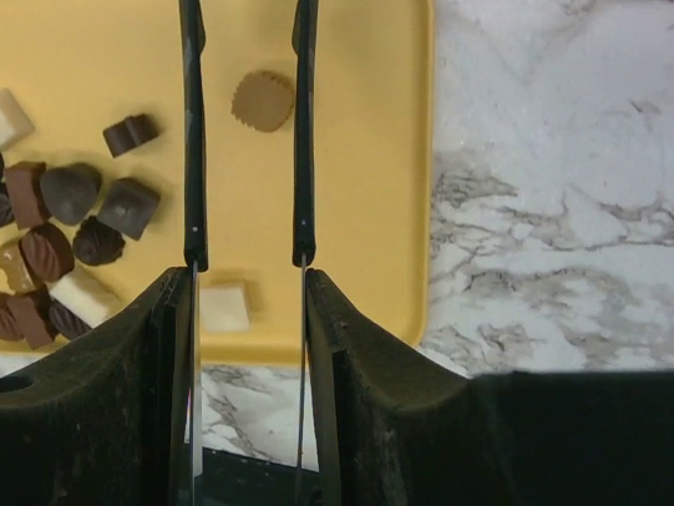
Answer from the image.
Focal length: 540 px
- From the camera's viewpoint, is the yellow tray at (61, 35) to the left of the gripper?
= yes
- Is advancing the gripper 30 cm too little to take its fingertips up to the yellow tray at (61, 35)?
= no
